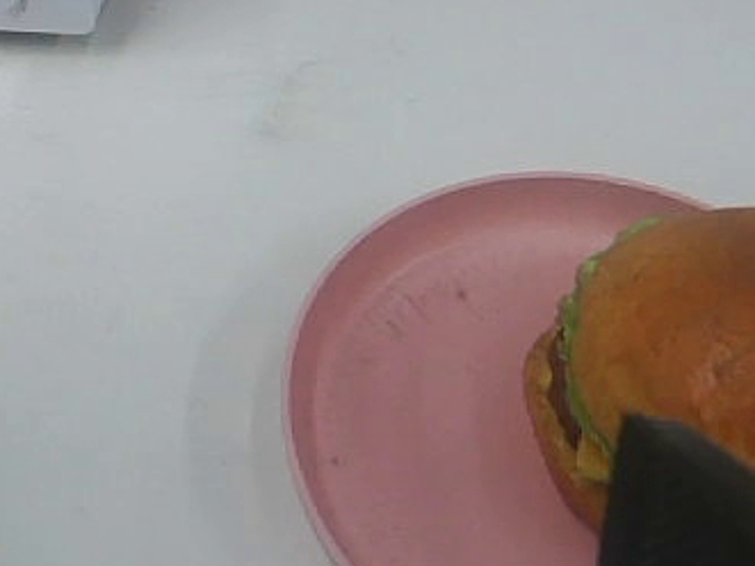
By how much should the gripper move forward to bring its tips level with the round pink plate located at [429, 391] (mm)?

258 mm ahead.

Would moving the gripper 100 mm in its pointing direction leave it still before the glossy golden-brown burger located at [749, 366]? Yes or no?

yes

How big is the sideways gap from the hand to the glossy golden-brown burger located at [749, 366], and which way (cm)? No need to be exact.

12 cm to the right, roughly.

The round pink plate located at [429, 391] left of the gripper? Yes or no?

no

